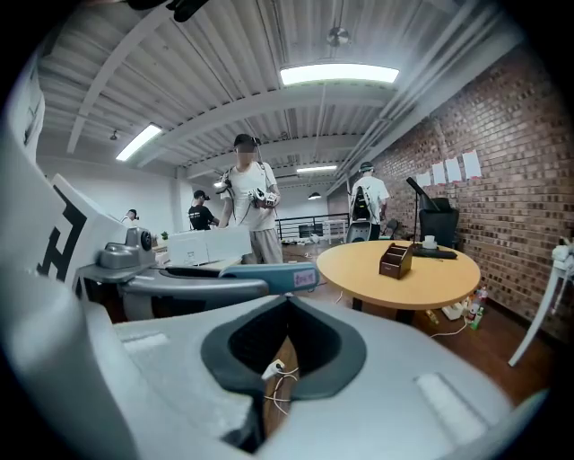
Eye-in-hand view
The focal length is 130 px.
Depth reading at point 325,137 in feet?
Approximately 9.6 feet.

Estimate the distance between the camera and point 179,271. In feet, please.
Approximately 0.4 feet.

Q: distance between point 186,136 and point 387,150 in feet?
Approximately 13.1 feet.

i need the depth for point 334,231
In feet, please.
Approximately 15.2 feet.

